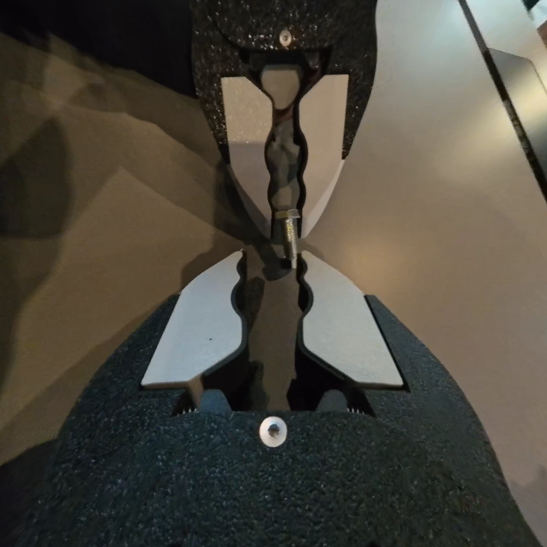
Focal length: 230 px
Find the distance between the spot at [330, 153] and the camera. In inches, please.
5.4
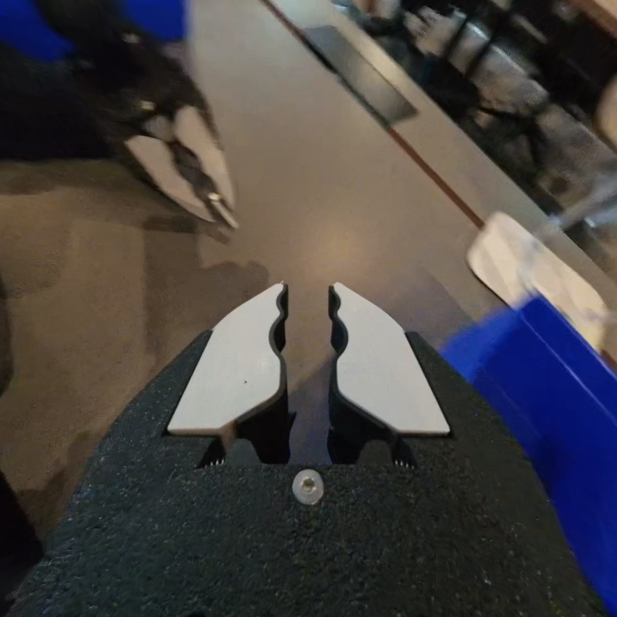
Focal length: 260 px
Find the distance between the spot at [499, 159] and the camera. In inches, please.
73.0
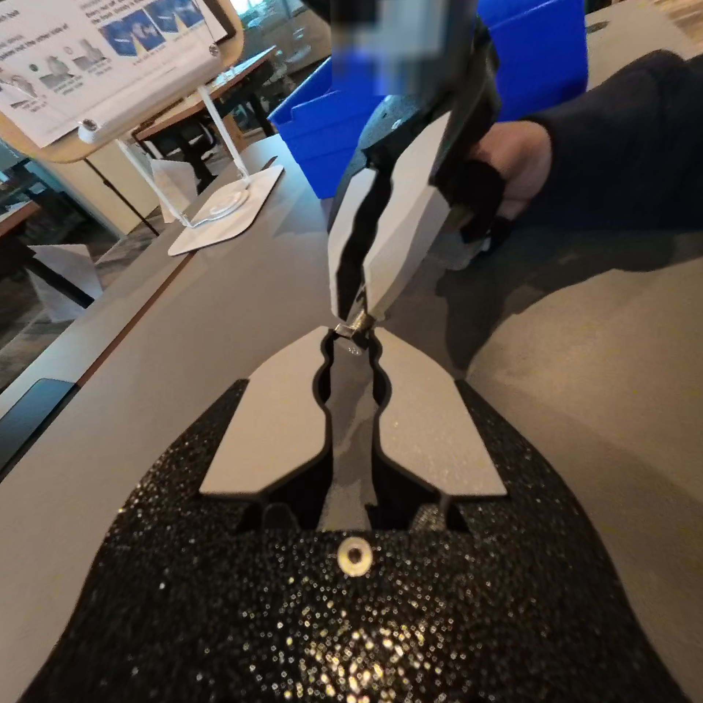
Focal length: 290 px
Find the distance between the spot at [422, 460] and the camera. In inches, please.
2.8
